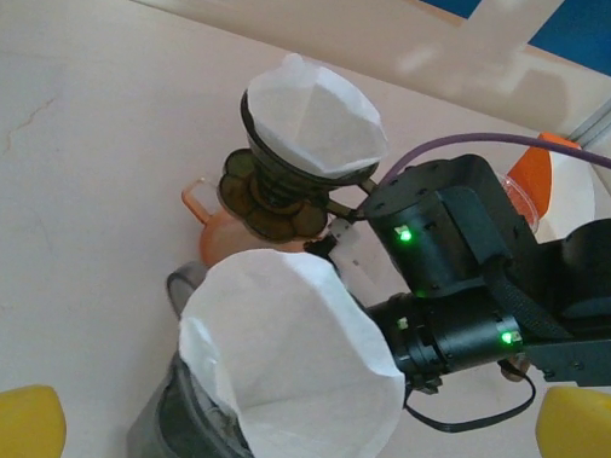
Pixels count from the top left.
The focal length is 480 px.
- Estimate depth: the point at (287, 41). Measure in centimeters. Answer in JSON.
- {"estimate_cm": 70.6}
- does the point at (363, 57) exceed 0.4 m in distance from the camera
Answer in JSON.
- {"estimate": true}
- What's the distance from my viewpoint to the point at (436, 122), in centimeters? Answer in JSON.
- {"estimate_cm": 75.6}
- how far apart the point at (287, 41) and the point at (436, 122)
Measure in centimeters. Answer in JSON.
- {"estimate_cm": 26.2}
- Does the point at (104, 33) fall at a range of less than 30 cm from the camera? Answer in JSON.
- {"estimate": false}
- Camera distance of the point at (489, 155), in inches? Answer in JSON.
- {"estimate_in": 30.1}
